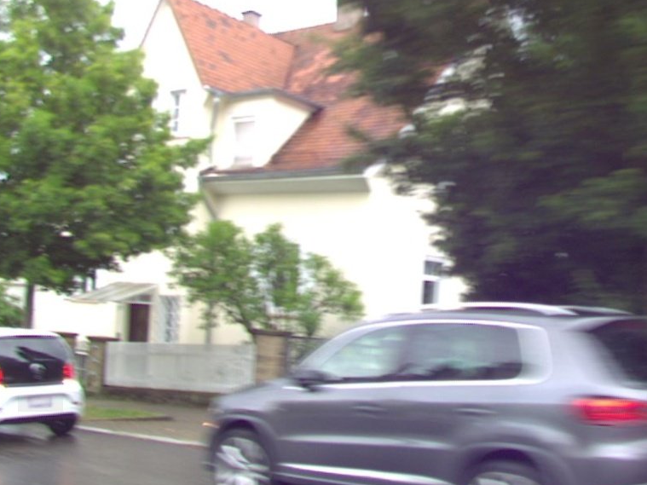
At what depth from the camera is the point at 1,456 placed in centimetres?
1069

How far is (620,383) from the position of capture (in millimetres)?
4821

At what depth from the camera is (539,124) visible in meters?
8.27

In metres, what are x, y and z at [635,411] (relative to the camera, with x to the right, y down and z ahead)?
(1.85, 0.97, 4.83)

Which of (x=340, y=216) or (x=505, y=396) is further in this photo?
(x=340, y=216)

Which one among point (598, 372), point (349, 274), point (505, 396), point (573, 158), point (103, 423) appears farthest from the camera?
point (349, 274)

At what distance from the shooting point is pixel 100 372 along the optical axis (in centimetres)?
2036

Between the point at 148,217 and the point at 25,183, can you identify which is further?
the point at 148,217

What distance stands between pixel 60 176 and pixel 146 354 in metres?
5.96

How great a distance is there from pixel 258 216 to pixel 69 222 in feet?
20.8

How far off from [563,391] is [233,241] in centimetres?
1165

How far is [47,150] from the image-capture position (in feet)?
47.6

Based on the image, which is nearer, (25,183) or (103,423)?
(103,423)

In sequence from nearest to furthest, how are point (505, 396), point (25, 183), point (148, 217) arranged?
point (505, 396), point (25, 183), point (148, 217)

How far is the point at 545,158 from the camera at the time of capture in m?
7.70

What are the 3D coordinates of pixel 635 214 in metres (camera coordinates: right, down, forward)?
(2.66, -0.24, 7.08)

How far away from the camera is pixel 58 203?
14.4 metres

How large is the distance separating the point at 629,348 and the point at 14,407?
28.6ft

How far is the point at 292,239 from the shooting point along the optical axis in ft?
66.5

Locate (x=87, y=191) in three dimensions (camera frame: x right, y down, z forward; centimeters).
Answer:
(-387, -80, 1456)

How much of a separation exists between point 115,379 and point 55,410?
8598 millimetres

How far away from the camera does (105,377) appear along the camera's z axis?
67.0 ft

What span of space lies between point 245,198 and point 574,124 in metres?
14.5
